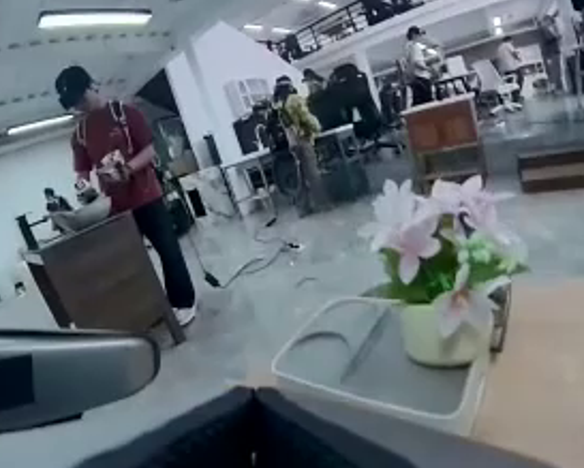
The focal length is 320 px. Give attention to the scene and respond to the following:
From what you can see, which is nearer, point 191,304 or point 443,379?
point 443,379

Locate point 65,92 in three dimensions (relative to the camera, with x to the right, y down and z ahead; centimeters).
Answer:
(-110.4, -70.3, 128.1)

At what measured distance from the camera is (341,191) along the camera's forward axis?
360.5 centimetres

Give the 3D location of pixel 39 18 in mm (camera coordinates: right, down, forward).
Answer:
(-2116, -1873, 1945)

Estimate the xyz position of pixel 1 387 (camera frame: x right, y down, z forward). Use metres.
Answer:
(-0.108, 0.060, 0.087)

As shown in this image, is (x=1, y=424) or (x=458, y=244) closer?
(x=1, y=424)

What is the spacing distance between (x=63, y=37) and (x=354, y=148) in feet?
11.940

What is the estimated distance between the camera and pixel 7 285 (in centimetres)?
419.3

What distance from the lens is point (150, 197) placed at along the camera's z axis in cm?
160.4

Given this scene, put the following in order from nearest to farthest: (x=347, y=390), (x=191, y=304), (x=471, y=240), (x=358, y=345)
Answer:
(x=471, y=240), (x=347, y=390), (x=358, y=345), (x=191, y=304)

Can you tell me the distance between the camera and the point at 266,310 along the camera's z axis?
1.731 meters

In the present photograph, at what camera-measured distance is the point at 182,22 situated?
376.8cm

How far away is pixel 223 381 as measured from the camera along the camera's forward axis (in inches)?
49.42

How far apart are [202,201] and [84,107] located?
3018 millimetres

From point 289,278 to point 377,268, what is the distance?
1.801ft

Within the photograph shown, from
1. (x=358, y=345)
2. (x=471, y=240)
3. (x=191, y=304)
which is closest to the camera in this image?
(x=471, y=240)

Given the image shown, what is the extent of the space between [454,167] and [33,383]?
318.0cm

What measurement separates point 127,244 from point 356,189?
103.17 inches

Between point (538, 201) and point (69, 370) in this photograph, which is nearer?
point (69, 370)

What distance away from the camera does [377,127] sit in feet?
11.464

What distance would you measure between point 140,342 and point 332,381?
30.7cm

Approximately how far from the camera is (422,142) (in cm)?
272.0

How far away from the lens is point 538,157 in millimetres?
2227
